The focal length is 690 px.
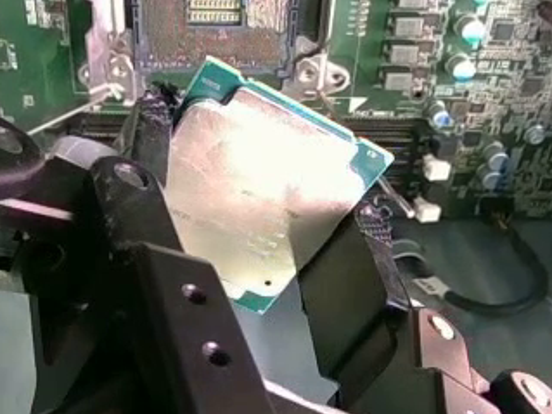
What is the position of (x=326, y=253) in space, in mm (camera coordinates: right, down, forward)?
(11, 10, 150)

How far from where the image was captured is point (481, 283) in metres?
0.275

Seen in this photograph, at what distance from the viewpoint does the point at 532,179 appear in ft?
0.982

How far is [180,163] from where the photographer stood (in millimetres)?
139

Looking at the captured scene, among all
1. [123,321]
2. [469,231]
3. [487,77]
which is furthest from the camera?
[469,231]

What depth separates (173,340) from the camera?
0.077 metres

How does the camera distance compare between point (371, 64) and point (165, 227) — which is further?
point (371, 64)

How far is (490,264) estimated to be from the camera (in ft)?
0.934

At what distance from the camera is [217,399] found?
0.072m

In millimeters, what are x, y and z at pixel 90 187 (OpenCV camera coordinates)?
(-30, -3, 108)

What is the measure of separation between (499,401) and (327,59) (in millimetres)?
170

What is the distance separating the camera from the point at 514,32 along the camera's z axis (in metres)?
0.262

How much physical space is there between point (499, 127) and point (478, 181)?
0.024 metres

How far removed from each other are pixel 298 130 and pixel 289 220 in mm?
20

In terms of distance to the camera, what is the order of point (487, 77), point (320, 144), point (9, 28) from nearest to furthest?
1. point (320, 144)
2. point (9, 28)
3. point (487, 77)

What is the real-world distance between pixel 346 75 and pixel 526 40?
6.7 centimetres

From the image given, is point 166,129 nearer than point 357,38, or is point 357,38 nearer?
point 166,129

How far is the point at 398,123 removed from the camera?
0.913ft

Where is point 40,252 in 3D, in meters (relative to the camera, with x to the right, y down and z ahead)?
(-0.038, 0.007, 0.107)

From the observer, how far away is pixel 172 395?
0.071m

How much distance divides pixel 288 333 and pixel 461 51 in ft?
0.401

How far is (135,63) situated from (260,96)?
0.428 ft

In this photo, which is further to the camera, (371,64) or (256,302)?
(371,64)
